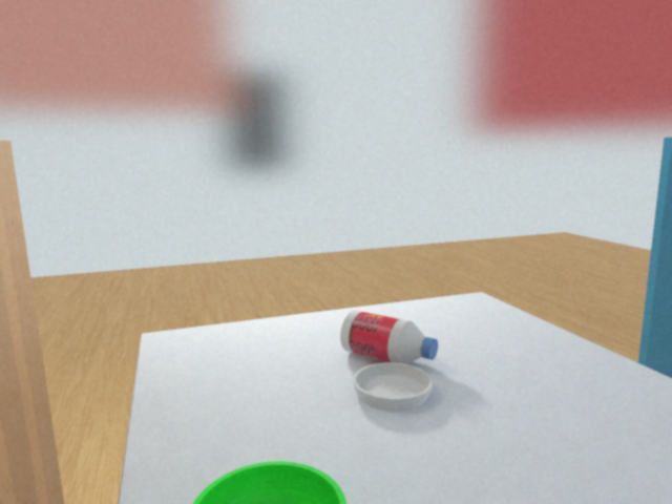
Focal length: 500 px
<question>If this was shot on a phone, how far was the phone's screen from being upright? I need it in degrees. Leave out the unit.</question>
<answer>12</answer>
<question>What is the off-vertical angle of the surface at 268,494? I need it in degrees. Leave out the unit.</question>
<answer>22</answer>
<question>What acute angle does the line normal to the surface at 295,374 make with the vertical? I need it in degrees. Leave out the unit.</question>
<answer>0</answer>
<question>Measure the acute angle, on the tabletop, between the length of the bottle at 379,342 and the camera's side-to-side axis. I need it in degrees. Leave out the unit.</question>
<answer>35</answer>
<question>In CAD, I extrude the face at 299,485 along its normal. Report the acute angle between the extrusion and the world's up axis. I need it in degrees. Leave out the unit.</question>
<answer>78</answer>
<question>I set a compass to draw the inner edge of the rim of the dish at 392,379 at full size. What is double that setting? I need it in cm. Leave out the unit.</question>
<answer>9.2</answer>
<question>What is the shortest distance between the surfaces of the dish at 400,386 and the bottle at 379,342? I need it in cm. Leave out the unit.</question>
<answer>1.2</answer>
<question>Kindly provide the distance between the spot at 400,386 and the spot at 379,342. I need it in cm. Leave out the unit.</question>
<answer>7.8</answer>
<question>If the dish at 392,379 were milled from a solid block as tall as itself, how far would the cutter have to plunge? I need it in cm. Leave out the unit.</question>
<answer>1.4</answer>
